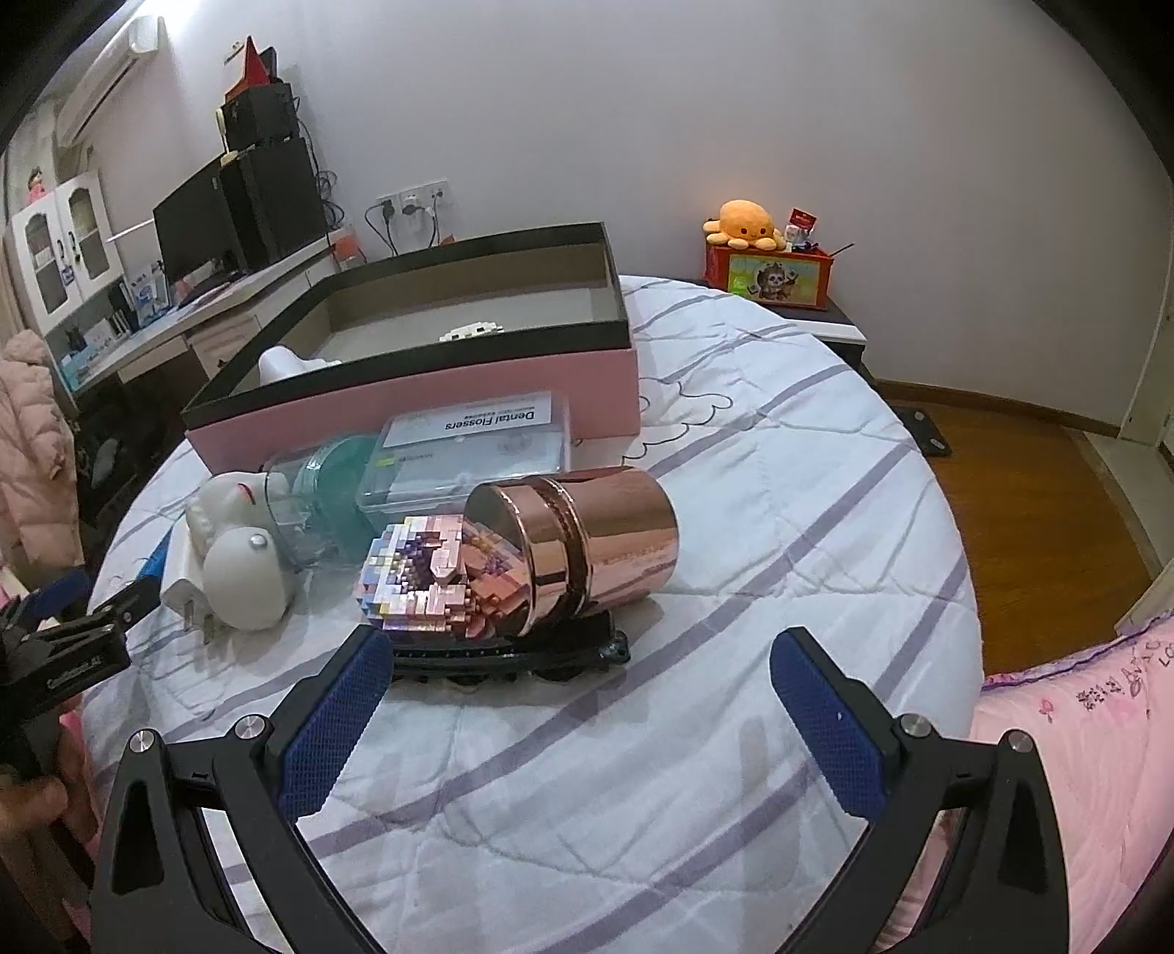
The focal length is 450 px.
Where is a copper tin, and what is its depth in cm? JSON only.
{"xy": [593, 538], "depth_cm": 12.0}
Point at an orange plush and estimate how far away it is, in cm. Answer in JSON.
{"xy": [743, 223], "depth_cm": 90.2}
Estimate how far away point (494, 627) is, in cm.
13.6
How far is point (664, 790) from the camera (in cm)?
10.6
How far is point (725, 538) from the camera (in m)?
0.166
